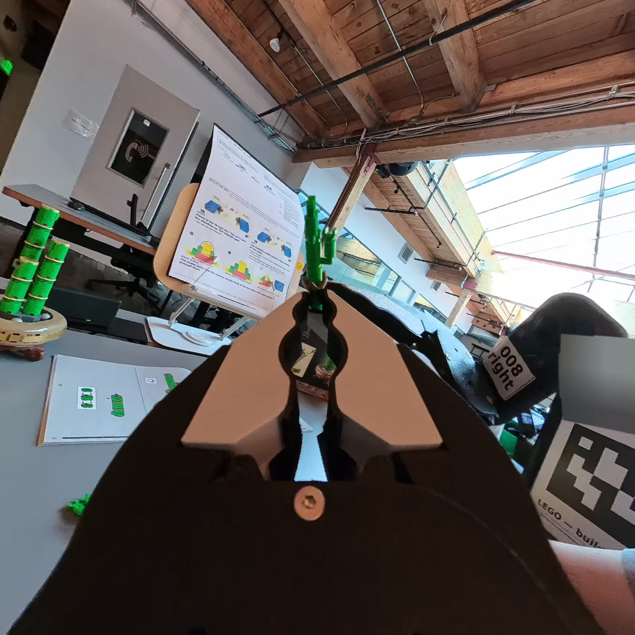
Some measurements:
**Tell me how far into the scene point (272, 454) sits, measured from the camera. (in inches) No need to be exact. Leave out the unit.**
3

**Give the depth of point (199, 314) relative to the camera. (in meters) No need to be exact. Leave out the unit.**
2.17

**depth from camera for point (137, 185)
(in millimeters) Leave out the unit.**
3560

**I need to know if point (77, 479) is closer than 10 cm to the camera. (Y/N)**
N.

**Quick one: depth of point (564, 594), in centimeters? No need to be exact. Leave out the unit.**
4

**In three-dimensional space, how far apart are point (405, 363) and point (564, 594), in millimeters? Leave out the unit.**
54

